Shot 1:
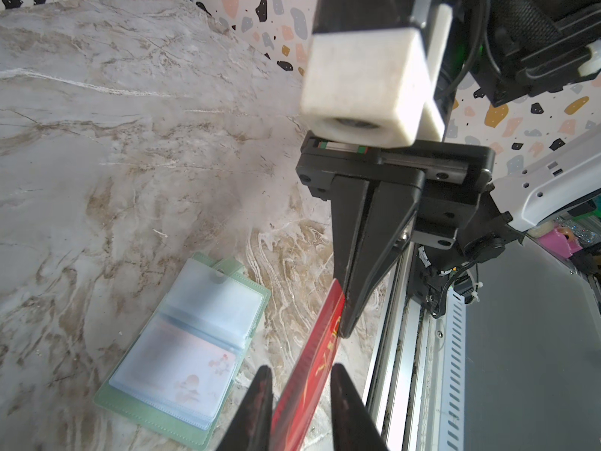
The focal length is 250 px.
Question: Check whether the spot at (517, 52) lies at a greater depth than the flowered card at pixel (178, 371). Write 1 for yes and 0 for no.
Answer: 0

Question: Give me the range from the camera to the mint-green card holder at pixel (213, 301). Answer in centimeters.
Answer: 27.7cm.

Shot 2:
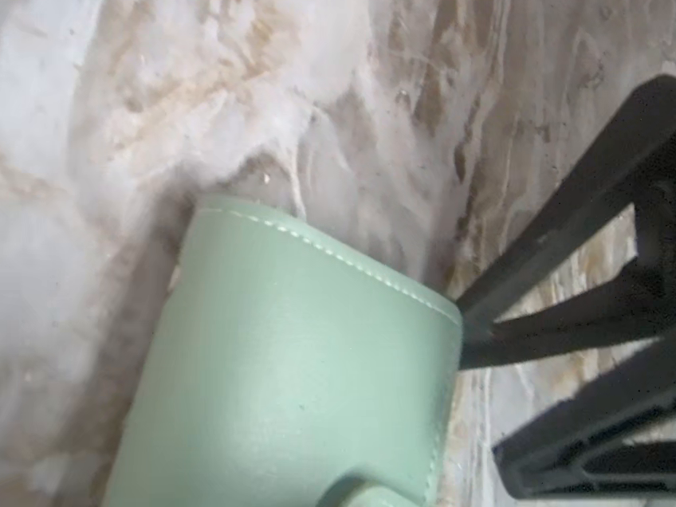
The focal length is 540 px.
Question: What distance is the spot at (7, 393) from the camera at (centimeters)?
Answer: 8.2cm.

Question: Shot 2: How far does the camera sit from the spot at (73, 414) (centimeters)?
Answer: 9.0cm.

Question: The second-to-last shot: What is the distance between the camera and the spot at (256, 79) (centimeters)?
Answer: 55.2cm.

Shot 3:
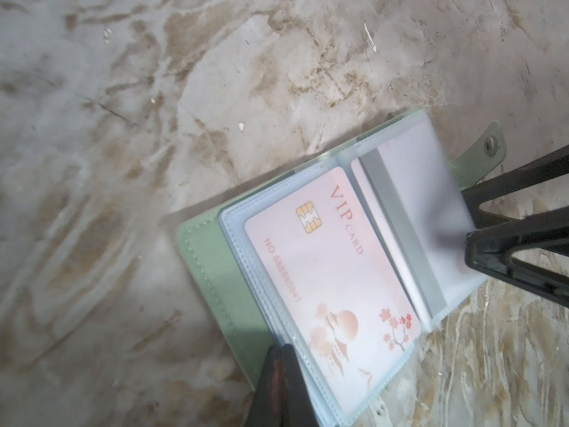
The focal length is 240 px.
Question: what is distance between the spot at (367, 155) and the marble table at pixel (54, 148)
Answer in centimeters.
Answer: 12.6cm.

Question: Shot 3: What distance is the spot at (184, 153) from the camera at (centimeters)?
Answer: 9.9cm.

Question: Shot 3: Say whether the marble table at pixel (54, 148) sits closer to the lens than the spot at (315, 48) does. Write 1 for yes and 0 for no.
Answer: 1

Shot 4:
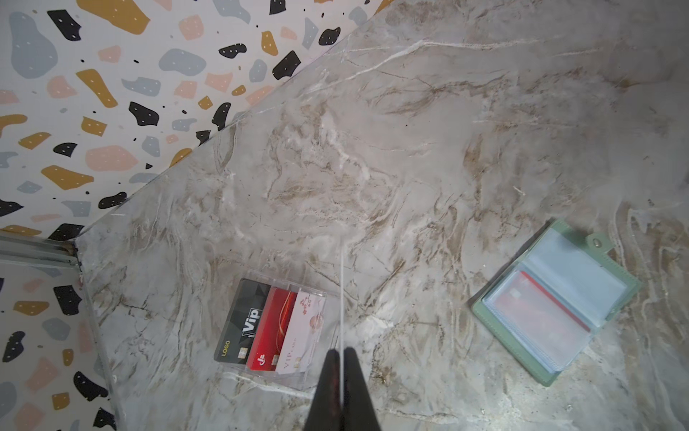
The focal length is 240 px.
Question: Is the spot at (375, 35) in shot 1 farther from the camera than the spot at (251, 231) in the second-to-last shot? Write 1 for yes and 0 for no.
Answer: 0

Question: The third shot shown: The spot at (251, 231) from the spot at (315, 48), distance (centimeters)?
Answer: 10.7cm.

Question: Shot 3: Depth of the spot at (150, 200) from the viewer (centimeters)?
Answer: 9.1cm.

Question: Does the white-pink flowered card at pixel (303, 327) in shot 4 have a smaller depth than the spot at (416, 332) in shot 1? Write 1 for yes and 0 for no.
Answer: 1

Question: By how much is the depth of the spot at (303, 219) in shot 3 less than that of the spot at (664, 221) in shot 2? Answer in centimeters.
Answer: 5.1cm.

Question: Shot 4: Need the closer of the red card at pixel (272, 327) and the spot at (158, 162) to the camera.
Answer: The red card at pixel (272, 327).

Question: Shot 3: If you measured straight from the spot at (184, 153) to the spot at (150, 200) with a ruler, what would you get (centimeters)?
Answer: 2.2cm.

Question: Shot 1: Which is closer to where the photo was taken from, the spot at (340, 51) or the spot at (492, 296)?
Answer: The spot at (340, 51).

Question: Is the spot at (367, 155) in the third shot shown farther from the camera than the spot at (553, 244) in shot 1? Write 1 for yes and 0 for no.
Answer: 0

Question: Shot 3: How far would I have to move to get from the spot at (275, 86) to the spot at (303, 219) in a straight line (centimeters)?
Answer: 6.7cm.

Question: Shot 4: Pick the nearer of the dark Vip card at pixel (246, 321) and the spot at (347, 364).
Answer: The spot at (347, 364).

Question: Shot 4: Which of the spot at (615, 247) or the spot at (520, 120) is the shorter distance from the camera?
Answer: The spot at (615, 247).

